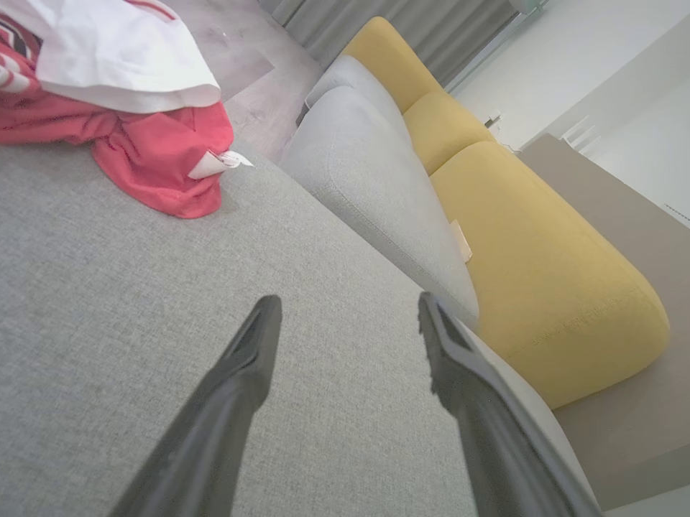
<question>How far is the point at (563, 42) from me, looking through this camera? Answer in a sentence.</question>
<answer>The camera sees the point at (563, 42) at a depth of 225.3 cm.</answer>
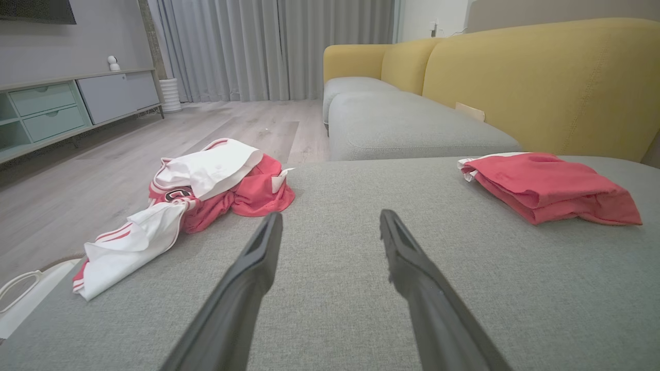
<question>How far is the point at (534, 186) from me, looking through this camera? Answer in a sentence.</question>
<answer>The camera sees the point at (534, 186) at a depth of 29.3 cm.</answer>
